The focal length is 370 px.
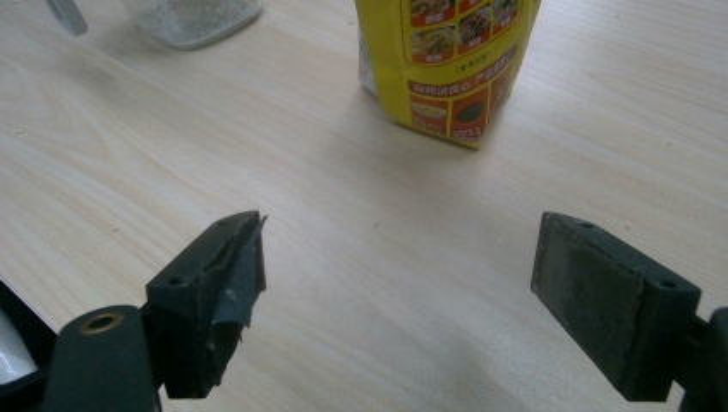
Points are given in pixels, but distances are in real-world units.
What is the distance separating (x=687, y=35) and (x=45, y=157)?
0.368 m

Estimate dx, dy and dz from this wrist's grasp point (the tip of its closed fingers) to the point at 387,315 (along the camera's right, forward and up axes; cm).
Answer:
(0.0, 3.0, -3.5)

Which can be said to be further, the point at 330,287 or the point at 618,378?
the point at 330,287

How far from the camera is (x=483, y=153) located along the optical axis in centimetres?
17.9

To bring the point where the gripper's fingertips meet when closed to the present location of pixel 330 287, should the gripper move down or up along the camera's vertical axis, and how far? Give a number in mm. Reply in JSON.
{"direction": "down", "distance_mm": 26}

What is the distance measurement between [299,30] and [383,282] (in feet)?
0.582

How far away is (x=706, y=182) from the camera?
0.541 ft

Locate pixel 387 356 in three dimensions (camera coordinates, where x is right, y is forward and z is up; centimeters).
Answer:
(0.9, 13.5, -5.4)

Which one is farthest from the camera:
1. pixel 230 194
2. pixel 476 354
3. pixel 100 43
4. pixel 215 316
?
pixel 100 43

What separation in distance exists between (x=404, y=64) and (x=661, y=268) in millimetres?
107

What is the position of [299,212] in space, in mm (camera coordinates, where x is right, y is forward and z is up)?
(-29, 168, -3)

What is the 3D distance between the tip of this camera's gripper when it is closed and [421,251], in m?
0.047

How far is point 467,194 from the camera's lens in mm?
168

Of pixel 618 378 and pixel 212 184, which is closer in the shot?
pixel 618 378

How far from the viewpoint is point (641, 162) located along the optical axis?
6.78 inches

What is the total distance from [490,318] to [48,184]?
21.6 cm

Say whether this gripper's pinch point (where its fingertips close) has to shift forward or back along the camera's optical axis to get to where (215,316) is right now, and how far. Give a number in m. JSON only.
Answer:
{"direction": "back", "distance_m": 0.043}

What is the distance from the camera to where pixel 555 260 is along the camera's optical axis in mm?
90

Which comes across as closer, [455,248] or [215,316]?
[215,316]

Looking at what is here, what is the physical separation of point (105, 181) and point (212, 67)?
90 millimetres

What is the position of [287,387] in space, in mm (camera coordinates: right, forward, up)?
(-27, 131, -64)

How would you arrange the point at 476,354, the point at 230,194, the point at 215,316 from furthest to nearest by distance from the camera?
the point at 230,194, the point at 476,354, the point at 215,316

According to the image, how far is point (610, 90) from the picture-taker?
0.650 feet

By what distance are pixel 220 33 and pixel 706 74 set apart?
0.932 ft

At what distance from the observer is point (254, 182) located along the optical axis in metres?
0.178

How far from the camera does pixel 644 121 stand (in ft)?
0.608

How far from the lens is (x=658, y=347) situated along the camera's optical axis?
66mm
